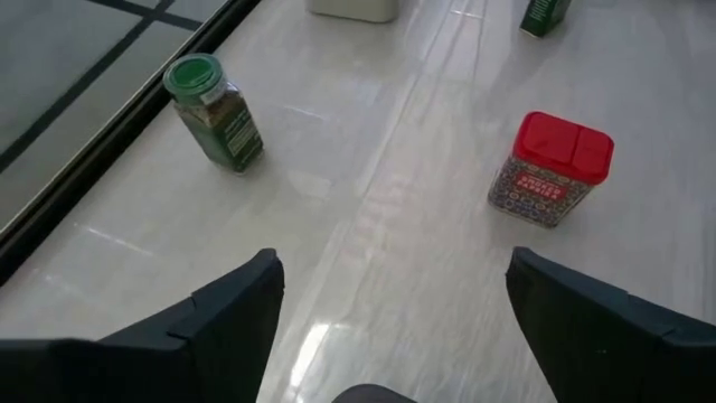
Q1. If you removed whichever of the green-lidded jar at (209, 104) or the lid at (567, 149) is further right in the image, which would remain?
a: the lid
b: the green-lidded jar
A1. b

Q2. After flipping this image so top swaps with bottom, is the lid on the left or right?
a: right
b: left
A2. a

Q3. Would it be wrong to say the green-lidded jar is in the left half of the picture?
a: yes
b: no
A3. b

